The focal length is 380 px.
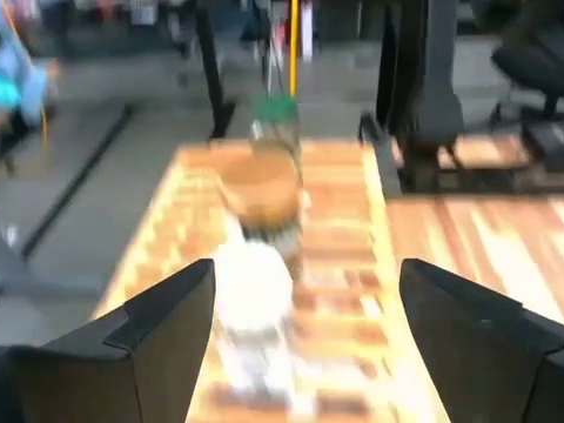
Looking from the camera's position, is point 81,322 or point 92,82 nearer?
point 81,322

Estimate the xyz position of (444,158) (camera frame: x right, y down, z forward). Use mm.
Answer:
(295, -97, 700)

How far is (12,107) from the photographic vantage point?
3.128 feet

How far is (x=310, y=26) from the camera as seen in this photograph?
2952 millimetres

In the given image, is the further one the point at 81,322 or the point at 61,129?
the point at 61,129

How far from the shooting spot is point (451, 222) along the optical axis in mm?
606

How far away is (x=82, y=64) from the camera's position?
3.257 metres

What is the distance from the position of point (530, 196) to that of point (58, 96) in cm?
312.1

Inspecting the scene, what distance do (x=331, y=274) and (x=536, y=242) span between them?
1.318 ft

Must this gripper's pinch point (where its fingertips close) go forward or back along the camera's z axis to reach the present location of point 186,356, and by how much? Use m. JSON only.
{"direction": "back", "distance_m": 0.028}

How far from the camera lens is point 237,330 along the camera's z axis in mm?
203

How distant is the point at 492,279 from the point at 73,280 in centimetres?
146.1

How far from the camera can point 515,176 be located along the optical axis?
613 mm

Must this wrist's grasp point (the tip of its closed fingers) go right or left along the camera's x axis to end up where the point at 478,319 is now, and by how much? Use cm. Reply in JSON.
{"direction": "right", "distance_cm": 3.1}

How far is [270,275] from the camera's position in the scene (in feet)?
0.689

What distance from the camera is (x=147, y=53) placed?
3.152 meters

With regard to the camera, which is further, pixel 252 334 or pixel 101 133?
pixel 101 133

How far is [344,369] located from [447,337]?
0.206 metres

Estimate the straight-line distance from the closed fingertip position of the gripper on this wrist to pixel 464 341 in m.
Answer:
0.045

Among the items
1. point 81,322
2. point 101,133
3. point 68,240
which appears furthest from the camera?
point 101,133

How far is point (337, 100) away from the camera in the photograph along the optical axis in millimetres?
2421

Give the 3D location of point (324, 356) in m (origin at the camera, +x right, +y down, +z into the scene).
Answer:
(0.031, 0.106, 0.278)

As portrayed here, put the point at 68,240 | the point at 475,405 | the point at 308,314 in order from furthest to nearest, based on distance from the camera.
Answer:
the point at 68,240 → the point at 308,314 → the point at 475,405

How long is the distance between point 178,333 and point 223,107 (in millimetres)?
2422

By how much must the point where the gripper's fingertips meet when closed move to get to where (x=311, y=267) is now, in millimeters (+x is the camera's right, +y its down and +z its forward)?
(20, 30, 231)

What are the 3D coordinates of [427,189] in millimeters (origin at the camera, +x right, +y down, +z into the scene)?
(244, -37, 649)

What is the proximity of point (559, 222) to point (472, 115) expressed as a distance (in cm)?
174.6
